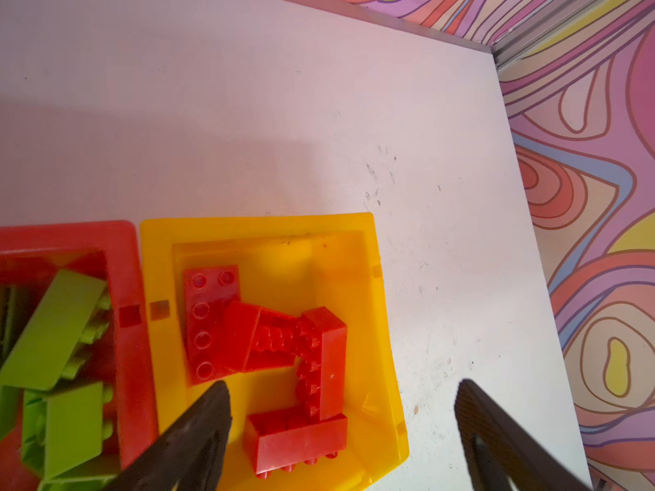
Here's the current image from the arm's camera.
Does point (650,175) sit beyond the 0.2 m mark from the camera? yes
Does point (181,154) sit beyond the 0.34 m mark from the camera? no
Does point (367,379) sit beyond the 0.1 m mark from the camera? yes
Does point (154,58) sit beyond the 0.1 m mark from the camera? yes
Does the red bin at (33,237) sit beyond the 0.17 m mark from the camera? no
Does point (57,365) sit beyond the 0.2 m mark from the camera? no
